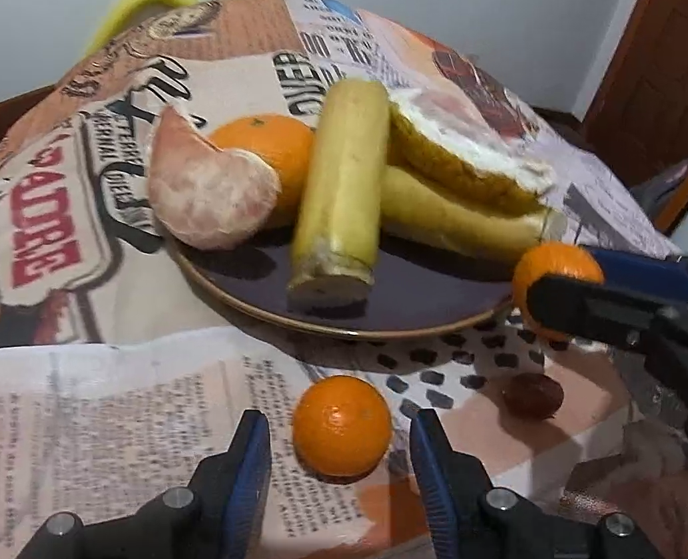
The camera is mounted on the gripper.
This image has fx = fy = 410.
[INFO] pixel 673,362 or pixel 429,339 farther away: Pixel 429,339.
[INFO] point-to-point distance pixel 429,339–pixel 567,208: 0.180m.
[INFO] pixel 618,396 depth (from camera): 0.163m.
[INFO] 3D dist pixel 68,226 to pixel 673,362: 0.260m.
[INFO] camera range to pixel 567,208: 0.274m.
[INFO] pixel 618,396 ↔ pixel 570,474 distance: 0.056m.
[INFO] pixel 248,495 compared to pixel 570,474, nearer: Pixel 248,495.
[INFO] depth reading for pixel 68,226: 0.185m.
